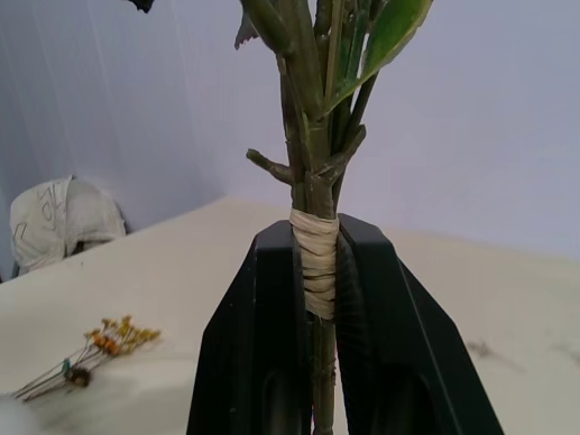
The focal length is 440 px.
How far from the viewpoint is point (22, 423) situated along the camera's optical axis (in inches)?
9.96

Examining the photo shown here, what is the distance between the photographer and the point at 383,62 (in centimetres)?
8.0

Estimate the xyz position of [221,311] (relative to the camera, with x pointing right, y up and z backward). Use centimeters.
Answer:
(-1.1, -1.5, -7.0)

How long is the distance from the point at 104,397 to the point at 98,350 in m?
0.078

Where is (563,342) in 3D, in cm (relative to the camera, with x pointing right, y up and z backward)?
(25.4, -11.6, -41.8)

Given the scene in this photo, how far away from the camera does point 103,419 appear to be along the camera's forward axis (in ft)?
1.287

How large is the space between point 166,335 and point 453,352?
48.5 centimetres

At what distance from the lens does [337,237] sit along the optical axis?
8.5cm

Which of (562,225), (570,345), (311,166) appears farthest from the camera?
(562,225)

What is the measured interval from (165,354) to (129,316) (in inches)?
4.00

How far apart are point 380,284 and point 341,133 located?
0.029 metres

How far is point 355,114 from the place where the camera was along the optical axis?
0.083 m

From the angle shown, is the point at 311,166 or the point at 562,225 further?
the point at 562,225

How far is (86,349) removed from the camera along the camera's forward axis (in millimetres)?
489

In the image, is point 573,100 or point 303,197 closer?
point 303,197

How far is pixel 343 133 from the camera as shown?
0.082 m

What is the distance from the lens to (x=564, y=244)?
1.951ft

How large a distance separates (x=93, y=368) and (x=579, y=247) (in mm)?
606

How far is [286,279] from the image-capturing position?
0.070 m

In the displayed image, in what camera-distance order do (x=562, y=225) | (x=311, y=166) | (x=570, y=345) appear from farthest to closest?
(x=562, y=225)
(x=570, y=345)
(x=311, y=166)

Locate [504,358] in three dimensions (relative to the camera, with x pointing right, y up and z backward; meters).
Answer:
(0.195, -0.128, -0.409)

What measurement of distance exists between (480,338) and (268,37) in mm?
434

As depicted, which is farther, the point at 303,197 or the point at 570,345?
the point at 570,345
